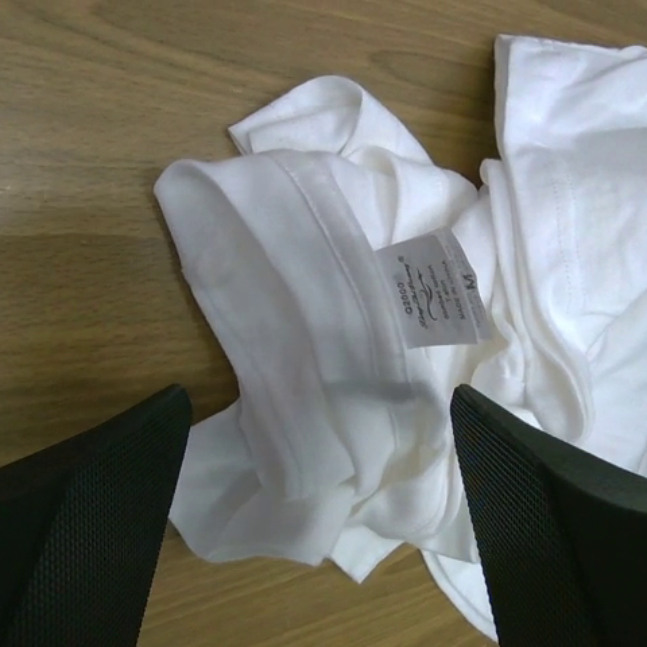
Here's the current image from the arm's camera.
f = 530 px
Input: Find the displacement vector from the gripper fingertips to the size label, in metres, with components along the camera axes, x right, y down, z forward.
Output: (0.030, -0.033, -0.015)
